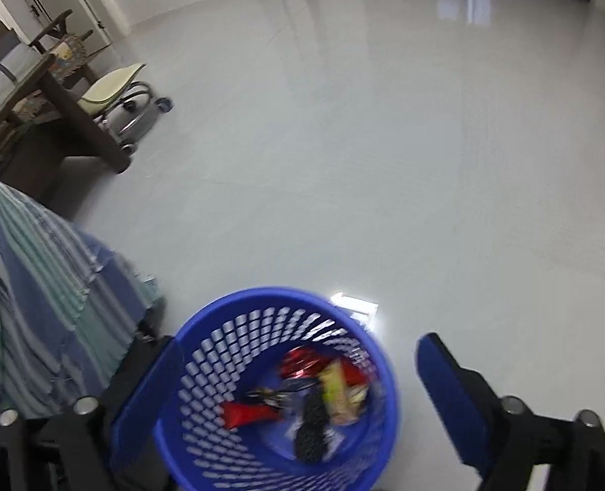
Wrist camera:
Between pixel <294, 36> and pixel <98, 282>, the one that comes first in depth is pixel <98, 282>.
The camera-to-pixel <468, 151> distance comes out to 684 millimeters.
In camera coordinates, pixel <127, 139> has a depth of 976 millimeters.
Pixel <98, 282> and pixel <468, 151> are 849 millimeters apart.
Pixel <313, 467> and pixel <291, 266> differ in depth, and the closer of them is pixel <313, 467>.
